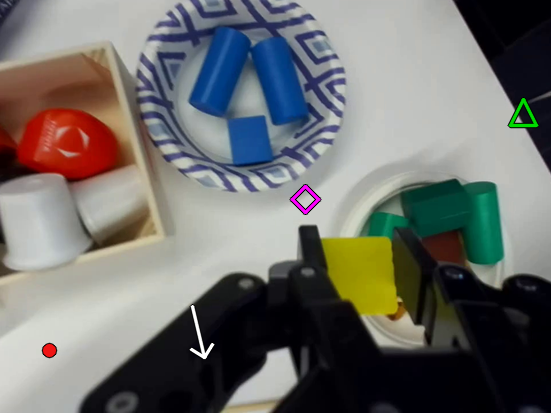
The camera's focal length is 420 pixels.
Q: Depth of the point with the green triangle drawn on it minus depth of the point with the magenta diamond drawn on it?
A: Estimated 91.6 centimeters.
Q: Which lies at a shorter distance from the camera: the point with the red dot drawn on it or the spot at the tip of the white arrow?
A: The spot at the tip of the white arrow is closest.
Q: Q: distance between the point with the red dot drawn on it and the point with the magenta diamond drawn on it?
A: Best guess: 22.8 centimeters.
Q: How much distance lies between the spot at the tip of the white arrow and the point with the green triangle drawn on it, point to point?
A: roughly 143.5 centimeters
